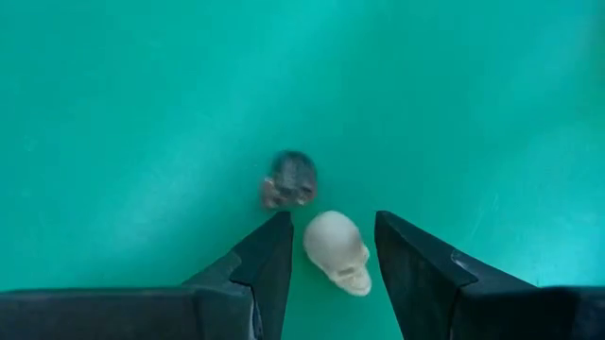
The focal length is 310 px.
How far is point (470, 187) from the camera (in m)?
0.140
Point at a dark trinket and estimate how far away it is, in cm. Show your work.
Position in the image: (290, 179)
Edges: (264, 180), (317, 180)
Apparent span = 317 − 264 = 53 px
True span ≈ 2.0 cm
Depth = focal length × true span / apparent span = 310 × 2.0 / 53 = 11.7 cm
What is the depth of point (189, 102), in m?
0.112
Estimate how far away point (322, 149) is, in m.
0.123
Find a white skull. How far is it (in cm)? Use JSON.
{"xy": [337, 252], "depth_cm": 10.4}
